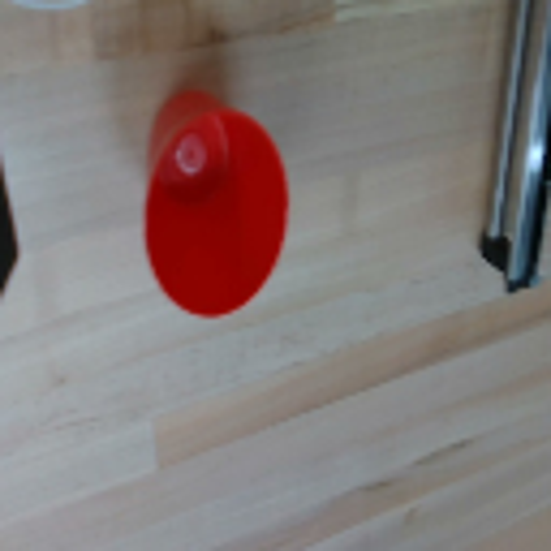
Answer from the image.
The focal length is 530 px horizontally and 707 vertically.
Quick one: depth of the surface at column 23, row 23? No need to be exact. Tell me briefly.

About 0.29 metres.

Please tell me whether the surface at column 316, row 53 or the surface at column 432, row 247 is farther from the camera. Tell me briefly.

The surface at column 432, row 247 is deeper.

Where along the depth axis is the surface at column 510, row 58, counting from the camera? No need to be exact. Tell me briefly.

Maybe 0.39 metres.

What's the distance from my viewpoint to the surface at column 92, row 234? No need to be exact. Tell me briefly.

Estimated at 0.33 metres.

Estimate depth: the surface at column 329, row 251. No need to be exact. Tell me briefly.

0.40 metres or so.

